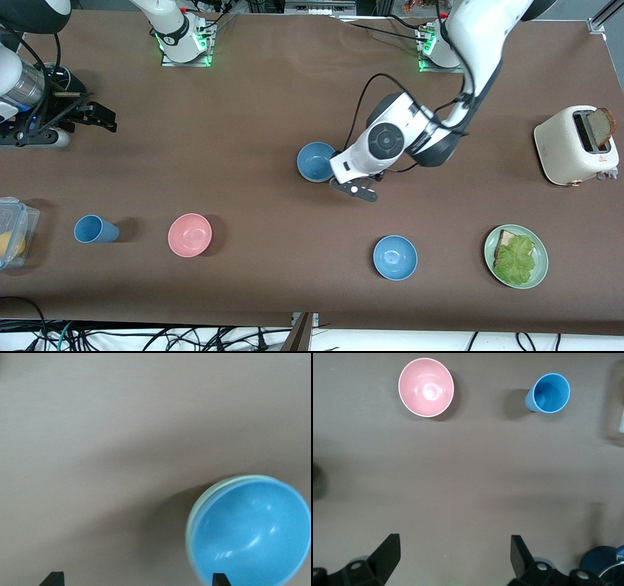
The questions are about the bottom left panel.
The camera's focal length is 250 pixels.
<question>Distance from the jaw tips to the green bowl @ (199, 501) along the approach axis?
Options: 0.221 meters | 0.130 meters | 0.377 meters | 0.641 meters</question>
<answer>0.130 meters</answer>
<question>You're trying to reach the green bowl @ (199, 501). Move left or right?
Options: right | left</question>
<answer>right</answer>
